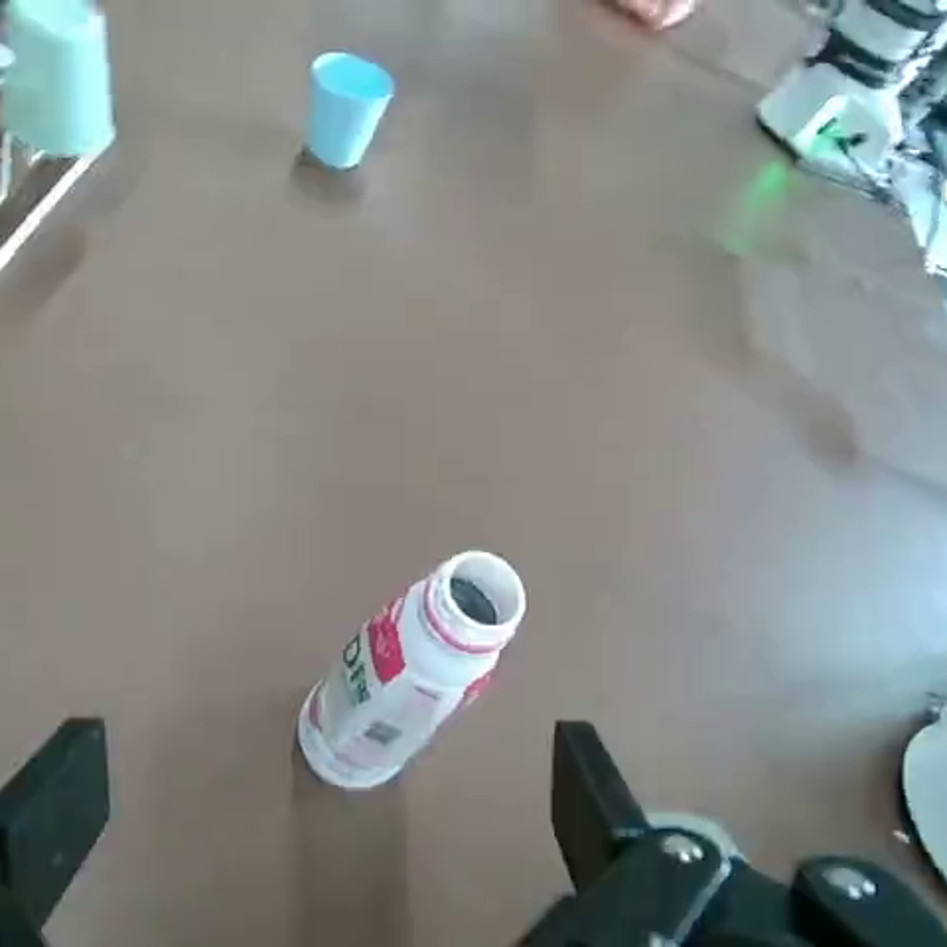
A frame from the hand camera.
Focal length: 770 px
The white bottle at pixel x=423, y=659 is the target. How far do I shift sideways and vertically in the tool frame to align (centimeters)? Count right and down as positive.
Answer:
[2.5, 4.1]
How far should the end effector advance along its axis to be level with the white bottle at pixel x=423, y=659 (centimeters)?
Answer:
15.4
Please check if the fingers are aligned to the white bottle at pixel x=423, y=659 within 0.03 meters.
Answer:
no
